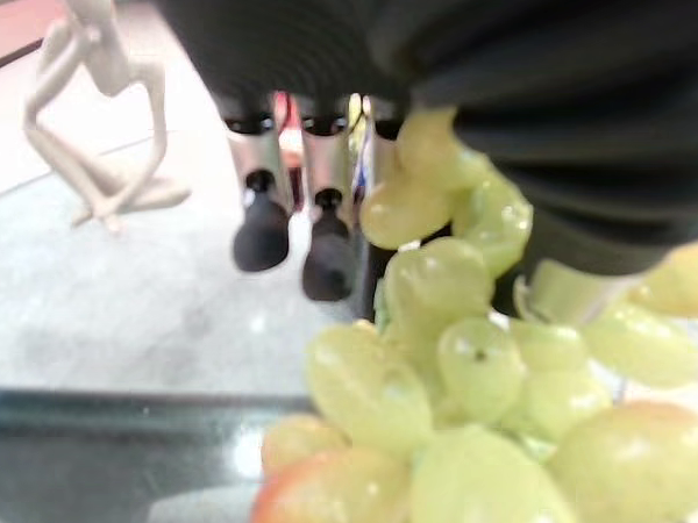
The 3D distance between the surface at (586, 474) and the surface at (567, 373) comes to 0.022 m.
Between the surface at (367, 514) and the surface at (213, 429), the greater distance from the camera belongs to the surface at (213, 429).
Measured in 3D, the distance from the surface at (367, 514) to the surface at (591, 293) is 0.059 m.
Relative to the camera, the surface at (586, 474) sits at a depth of 0.063 m.
